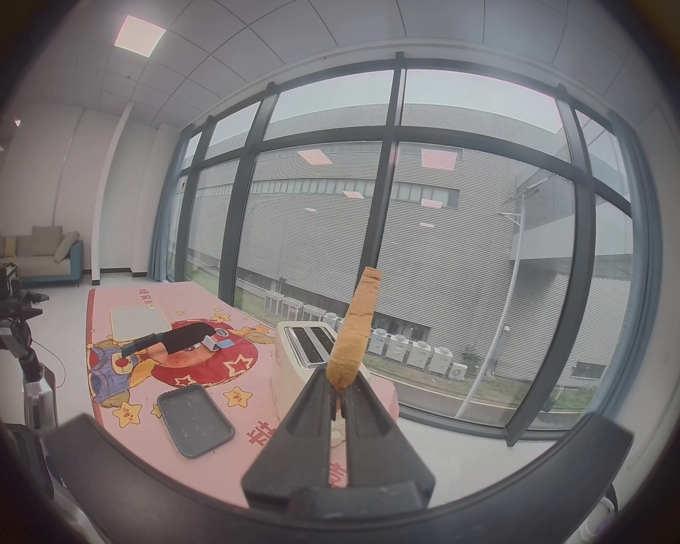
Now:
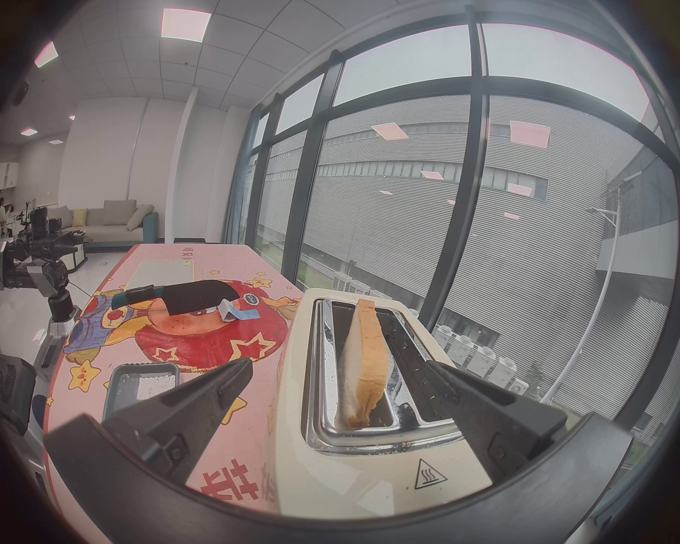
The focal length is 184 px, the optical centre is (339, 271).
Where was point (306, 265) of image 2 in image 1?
[241, 289]
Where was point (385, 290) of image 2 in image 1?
[318, 303]
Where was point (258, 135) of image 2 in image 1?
[187, 156]
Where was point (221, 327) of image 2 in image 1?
[211, 355]
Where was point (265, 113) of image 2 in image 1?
[195, 133]
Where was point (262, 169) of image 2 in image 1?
[191, 192]
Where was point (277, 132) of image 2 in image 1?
[208, 155]
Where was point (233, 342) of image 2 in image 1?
[226, 363]
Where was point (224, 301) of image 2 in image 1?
[207, 337]
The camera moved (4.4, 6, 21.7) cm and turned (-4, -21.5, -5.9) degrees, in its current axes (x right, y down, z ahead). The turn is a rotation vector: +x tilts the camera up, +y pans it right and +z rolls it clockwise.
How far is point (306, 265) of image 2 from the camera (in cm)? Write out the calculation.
Same point in image 1: (241, 289)
Lens distortion: too large to triangulate
Depth by eye ≈ 186.4 cm
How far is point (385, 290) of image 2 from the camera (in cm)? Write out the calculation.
Same point in image 1: (318, 303)
Lens distortion: small
With the camera's turn undone = (318, 303) rotated by (4, 21.5, 5.9) degrees = (385, 292)
Shift in y = 292 - 290 = 2 px, too small to triangulate
Depth by eye ≈ 120.8 cm
